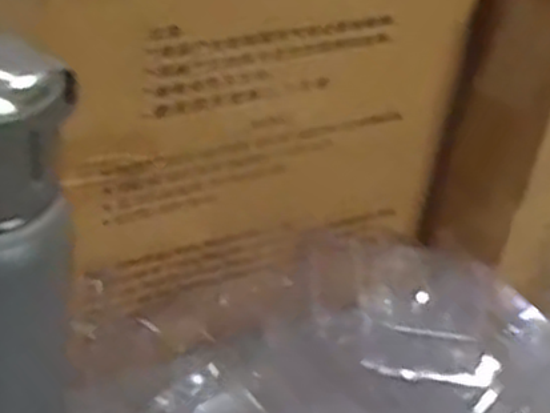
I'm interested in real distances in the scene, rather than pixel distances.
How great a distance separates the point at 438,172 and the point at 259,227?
140 mm

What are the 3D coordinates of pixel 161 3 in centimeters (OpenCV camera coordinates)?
(-5.7, -10.1, 46.0)

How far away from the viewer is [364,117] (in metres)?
0.583

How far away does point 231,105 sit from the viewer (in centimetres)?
51.7

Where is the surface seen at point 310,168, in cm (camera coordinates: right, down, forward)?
(2.2, -2.4, 58.2)

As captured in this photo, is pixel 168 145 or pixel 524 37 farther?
pixel 524 37

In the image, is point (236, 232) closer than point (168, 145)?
No

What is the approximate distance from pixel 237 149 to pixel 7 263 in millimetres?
213

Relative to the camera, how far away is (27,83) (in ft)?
1.079

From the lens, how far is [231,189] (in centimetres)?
55.7

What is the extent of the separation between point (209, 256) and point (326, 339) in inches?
3.44

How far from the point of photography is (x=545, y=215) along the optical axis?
0.624 metres

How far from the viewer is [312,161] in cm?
58.0

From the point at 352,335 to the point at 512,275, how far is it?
0.449 ft

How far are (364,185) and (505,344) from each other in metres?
0.138

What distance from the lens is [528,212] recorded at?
0.611m

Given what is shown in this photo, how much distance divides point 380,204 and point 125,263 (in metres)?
0.185

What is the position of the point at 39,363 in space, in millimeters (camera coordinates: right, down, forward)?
(-109, 72, 425)

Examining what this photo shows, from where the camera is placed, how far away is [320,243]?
2.022 ft

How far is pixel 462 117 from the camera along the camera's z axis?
24.63 inches
